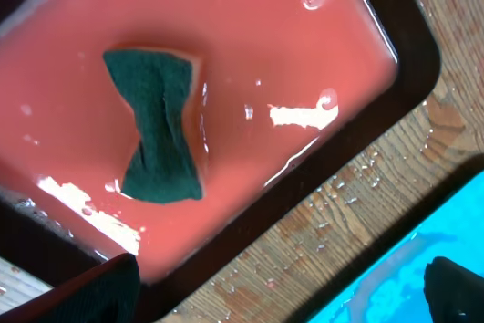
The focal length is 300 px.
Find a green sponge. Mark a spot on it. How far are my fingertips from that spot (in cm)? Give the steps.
Where the fingertips would meet: pixel (279, 270), depth ≈ 9.5 cm
Green sponge: pixel (159, 128), depth ≈ 16.7 cm
Forward = object depth − fingertip depth = 16.7 − 9.5 = 7.2 cm
Right of the fingertips ≈ -6.9 cm
Down from the fingertips ≈ -5.5 cm
Total distance = √(forward² + right² + down²) = √(7.2² + (-6.9)² + (-5.5)²) = 11.4 cm
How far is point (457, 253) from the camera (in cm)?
29.7
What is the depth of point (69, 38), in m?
0.164
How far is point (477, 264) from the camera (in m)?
0.310
